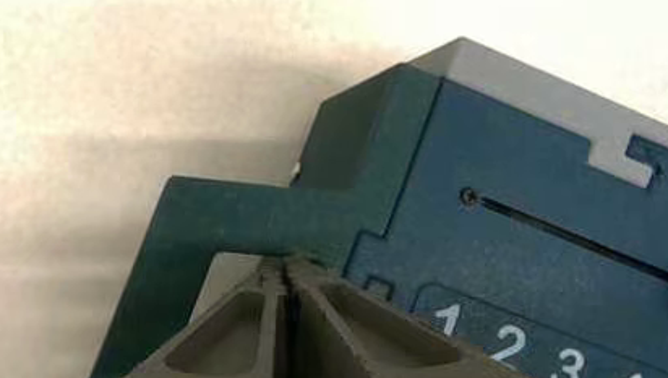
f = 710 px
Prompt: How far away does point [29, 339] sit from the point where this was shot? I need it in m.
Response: 0.225 m

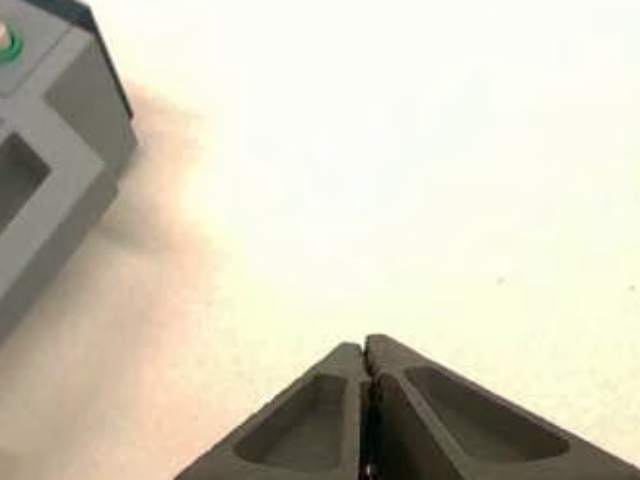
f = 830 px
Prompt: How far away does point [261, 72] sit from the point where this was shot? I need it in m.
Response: 0.396 m

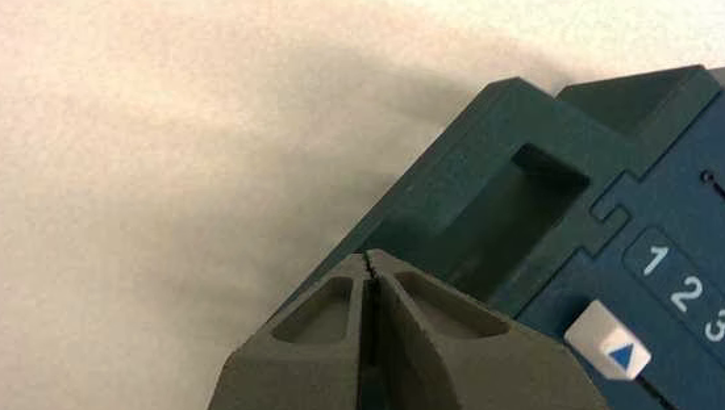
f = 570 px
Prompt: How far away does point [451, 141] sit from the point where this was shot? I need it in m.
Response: 0.159 m

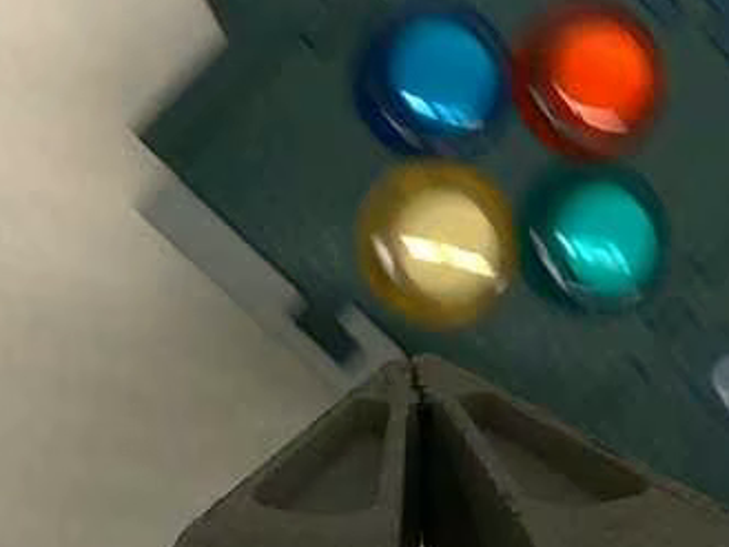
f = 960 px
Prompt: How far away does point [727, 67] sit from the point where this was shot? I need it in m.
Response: 0.207 m

